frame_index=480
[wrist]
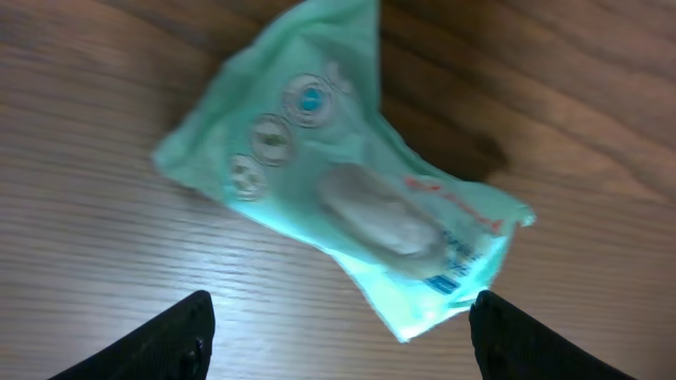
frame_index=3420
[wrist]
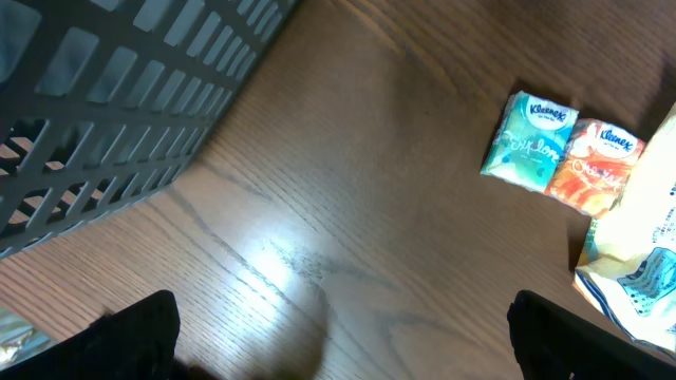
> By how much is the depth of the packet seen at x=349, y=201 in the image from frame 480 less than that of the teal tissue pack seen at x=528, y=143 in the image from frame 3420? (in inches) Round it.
7 inches
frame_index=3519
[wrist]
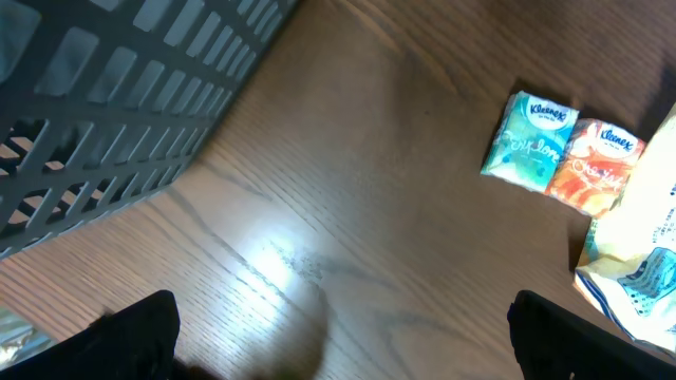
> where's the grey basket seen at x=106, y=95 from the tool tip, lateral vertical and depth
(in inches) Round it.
4 inches to the left; 2 inches up; 3 inches forward
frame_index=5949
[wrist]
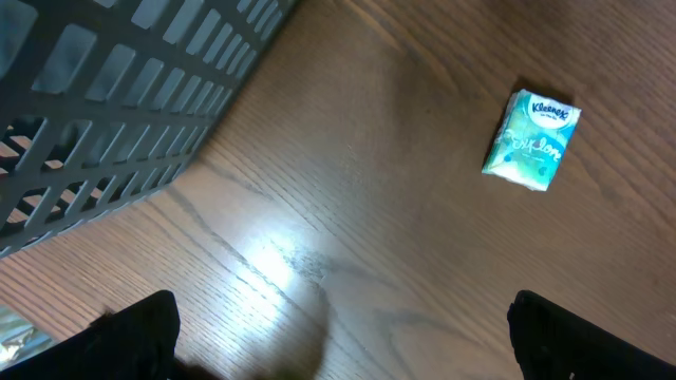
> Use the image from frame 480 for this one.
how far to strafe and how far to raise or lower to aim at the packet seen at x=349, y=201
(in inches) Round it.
0 inches to the right; 1 inch up
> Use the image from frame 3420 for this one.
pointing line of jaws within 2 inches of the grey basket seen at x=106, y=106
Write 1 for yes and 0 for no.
0
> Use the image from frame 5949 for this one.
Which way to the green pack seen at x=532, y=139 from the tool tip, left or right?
Right
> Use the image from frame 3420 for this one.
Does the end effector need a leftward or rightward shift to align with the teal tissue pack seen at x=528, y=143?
Right
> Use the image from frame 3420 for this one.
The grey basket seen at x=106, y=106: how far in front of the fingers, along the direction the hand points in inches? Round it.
3 inches
